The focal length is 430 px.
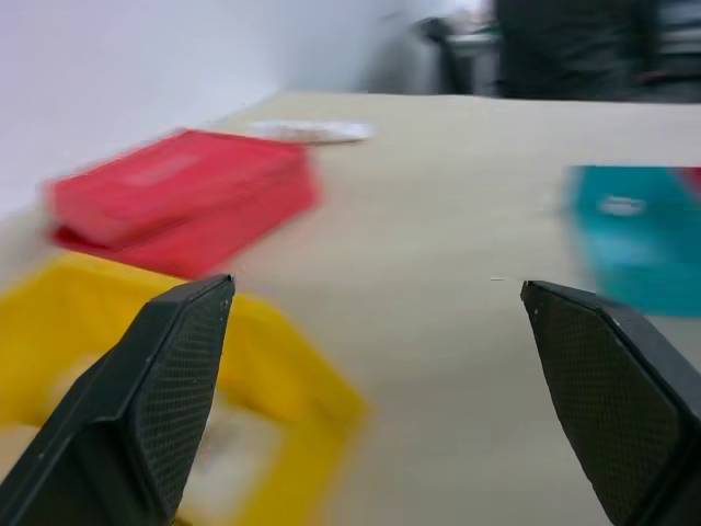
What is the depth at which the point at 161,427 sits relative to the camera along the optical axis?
0.206 feet

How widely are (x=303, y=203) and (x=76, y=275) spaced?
224 millimetres

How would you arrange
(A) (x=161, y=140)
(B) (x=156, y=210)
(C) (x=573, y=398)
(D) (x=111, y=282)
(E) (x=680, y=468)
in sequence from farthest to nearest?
(A) (x=161, y=140)
(B) (x=156, y=210)
(D) (x=111, y=282)
(C) (x=573, y=398)
(E) (x=680, y=468)

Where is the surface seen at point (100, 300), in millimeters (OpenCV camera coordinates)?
(-124, 18, 213)

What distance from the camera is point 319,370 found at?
172mm

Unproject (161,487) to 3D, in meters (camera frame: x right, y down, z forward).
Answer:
(-0.028, 0.033, 0.063)

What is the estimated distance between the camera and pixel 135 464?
0.06 metres

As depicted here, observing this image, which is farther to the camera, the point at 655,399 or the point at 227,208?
the point at 227,208

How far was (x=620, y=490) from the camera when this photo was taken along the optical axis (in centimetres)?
6.5

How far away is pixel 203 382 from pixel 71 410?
0.080ft

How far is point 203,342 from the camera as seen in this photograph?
0.08 m

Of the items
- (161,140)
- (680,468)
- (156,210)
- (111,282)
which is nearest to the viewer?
(680,468)

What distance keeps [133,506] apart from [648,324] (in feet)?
0.28

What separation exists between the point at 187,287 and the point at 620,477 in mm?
84

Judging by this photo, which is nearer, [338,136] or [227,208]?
[227,208]

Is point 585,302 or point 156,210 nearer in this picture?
point 585,302

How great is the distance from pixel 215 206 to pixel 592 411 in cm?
31.6

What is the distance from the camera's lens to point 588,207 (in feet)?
1.19

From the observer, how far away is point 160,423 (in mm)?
63

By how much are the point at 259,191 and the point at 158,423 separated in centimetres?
32.0

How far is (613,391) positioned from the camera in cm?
6.7

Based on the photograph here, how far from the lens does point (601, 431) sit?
6.9 cm

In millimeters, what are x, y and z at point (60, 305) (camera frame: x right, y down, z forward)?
(-152, 21, 226)
